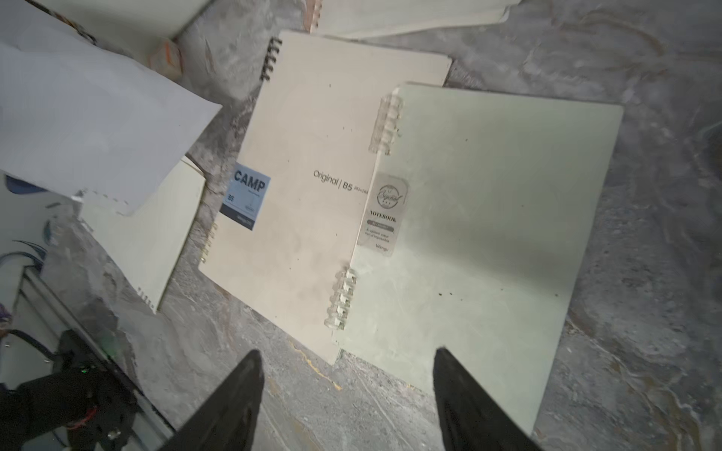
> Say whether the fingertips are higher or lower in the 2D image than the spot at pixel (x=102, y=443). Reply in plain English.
In the 2D image, the fingertips appear higher than the spot at pixel (x=102, y=443).
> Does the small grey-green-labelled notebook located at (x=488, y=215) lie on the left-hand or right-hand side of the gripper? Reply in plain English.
To bring the tool in line with the small grey-green-labelled notebook located at (x=488, y=215), nudge it right.
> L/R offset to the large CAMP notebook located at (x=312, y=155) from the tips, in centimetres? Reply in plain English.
The lateral shift required before the jaws line up with the large CAMP notebook located at (x=312, y=155) is 4.0 centimetres to the left.
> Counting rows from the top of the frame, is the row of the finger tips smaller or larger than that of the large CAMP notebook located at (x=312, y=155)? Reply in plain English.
The row number is larger for the finger tips.
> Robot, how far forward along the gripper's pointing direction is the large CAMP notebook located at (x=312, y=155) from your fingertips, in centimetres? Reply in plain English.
The fingertips would draw level with the large CAMP notebook located at (x=312, y=155) after a forward move of 19.1 centimetres.
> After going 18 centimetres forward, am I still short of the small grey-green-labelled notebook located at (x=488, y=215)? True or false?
false
